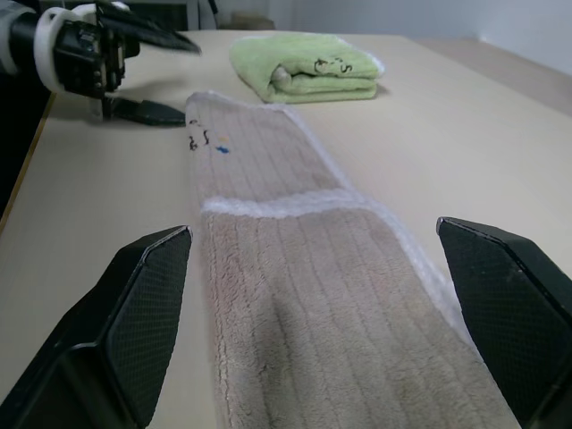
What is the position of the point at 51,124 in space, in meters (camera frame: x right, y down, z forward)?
(-0.203, -0.078, 0.312)

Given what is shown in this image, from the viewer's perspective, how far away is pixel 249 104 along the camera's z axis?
379 mm

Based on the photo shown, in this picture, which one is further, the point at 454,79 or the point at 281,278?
the point at 454,79

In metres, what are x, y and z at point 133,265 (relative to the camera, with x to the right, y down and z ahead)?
(-0.029, 0.011, 0.070)

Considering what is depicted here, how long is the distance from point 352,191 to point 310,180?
0.106 feet

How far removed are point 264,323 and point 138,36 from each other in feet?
0.78

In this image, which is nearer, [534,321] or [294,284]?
[534,321]

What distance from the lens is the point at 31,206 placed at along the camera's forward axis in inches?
9.09

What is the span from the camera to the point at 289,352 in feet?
0.53

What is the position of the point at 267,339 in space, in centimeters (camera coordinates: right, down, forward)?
(-0.6, 5.9, 16.4)

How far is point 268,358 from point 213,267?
61 millimetres

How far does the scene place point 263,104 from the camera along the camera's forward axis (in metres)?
0.39

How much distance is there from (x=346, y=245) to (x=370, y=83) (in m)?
0.27

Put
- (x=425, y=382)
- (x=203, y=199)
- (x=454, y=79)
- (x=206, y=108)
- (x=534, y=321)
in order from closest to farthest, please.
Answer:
(x=534, y=321), (x=425, y=382), (x=203, y=199), (x=206, y=108), (x=454, y=79)

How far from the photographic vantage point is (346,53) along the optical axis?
427mm

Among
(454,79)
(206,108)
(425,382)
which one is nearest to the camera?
(425,382)

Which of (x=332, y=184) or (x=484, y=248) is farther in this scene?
(x=332, y=184)

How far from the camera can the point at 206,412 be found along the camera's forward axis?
0.14 m

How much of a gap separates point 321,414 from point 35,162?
26.6 cm

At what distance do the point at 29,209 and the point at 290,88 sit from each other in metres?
0.27

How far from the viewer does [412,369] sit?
157 millimetres

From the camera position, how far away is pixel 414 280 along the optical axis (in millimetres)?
198

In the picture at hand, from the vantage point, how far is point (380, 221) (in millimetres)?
238
